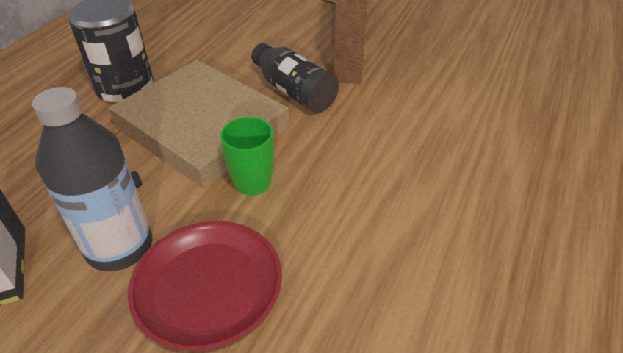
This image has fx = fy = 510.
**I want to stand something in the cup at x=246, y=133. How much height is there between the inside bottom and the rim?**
6.2 centimeters

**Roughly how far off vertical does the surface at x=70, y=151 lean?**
29°

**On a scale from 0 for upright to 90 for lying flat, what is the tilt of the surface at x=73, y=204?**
0°

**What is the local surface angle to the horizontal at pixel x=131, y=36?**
90°

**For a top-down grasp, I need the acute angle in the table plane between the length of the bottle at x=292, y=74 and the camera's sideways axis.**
48°

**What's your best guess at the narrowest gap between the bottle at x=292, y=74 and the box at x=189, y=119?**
2.6 centimeters

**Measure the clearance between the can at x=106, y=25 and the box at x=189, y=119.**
2.1 centimeters

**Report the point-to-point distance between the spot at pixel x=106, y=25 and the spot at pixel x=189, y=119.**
13.8 centimeters

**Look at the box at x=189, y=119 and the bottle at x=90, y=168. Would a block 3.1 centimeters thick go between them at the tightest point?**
Yes

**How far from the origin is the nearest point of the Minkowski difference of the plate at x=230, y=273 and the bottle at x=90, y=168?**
0.9 centimeters

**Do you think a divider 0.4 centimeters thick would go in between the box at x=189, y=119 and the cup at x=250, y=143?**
Yes

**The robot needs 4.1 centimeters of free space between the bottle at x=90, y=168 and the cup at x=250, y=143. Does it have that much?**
Yes

